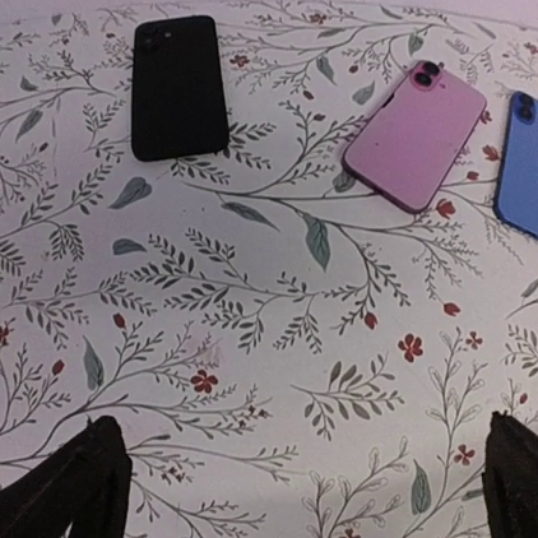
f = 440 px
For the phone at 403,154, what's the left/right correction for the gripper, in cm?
right: 7.1 centimeters
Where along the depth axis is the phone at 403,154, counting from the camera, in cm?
31.0 centimeters
